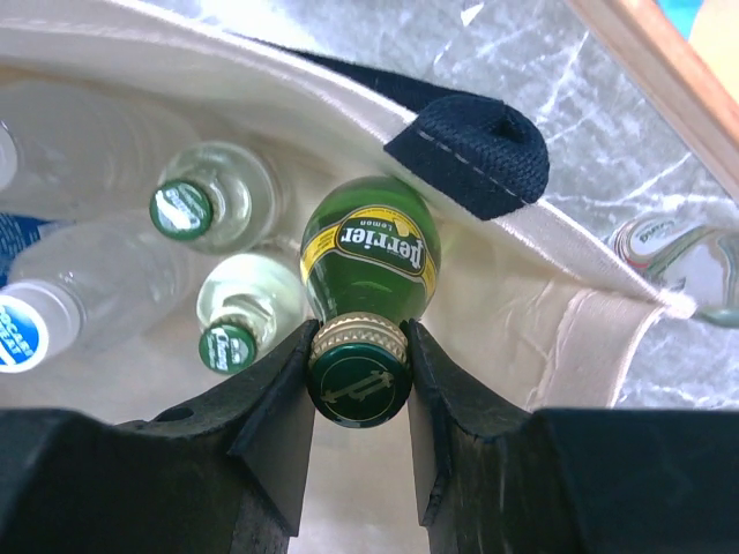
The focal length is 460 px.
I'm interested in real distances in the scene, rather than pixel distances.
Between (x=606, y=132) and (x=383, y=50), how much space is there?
0.631 ft

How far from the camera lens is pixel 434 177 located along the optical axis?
0.422ft

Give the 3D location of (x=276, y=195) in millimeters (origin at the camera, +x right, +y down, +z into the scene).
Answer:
(-61, -47, 273)

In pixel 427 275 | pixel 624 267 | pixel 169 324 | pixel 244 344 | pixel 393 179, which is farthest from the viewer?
pixel 169 324

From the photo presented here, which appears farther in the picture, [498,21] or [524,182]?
[498,21]

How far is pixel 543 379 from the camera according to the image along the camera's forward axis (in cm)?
16.1

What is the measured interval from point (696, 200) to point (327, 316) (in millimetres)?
386

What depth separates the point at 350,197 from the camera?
6.82 inches

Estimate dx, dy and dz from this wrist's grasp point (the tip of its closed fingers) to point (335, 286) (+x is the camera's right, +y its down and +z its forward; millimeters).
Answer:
(-9, -14, 2)

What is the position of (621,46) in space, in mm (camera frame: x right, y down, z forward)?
(181, -170, 335)

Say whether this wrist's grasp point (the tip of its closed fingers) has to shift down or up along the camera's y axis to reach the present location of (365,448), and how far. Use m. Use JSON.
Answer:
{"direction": "down", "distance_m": 0.075}

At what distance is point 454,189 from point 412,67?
25.4 centimetres

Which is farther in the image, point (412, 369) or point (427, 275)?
point (427, 275)

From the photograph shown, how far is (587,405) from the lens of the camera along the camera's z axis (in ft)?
0.47

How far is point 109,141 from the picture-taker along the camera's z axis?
218 millimetres

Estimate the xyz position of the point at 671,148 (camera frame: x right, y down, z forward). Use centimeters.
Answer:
(24.5, -10.5, 37.6)

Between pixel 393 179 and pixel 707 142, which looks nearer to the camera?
pixel 393 179

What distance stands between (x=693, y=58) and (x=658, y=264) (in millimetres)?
144

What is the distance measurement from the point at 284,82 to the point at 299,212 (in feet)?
0.77

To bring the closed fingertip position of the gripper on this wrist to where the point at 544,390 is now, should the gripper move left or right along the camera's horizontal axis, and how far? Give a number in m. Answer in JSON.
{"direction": "right", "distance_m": 0.064}

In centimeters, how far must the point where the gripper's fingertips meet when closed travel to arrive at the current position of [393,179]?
7.1

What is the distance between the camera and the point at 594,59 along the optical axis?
0.35 meters

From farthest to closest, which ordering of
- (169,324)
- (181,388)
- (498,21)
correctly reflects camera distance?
1. (498,21)
2. (169,324)
3. (181,388)

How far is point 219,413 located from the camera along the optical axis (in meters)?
0.07

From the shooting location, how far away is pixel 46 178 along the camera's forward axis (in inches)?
7.50

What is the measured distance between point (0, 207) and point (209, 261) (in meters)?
0.11

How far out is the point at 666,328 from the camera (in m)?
0.42
